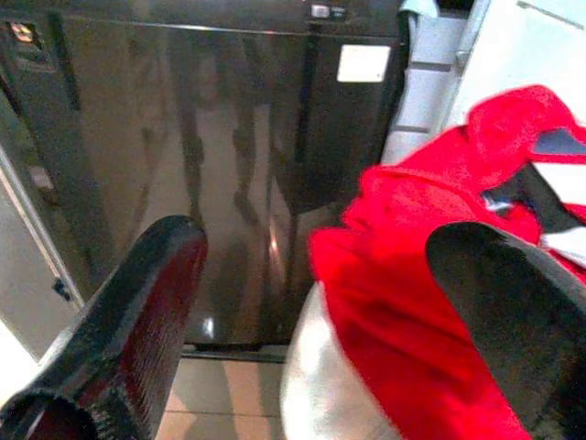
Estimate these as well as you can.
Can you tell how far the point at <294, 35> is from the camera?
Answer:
47.1cm.
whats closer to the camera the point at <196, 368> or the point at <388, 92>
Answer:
The point at <388, 92>.
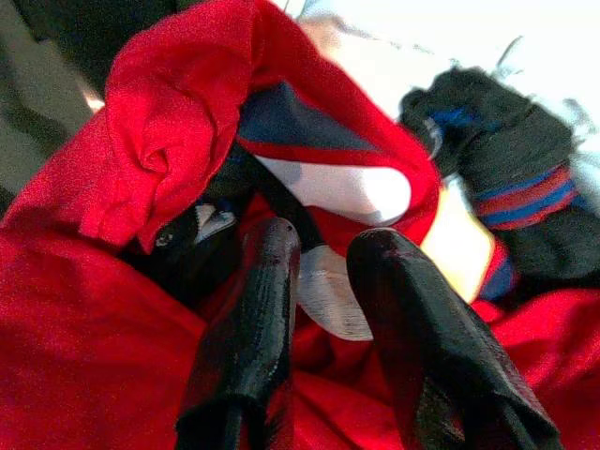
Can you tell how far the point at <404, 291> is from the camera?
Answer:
7.0cm.
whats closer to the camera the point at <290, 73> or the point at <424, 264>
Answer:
The point at <424, 264>.
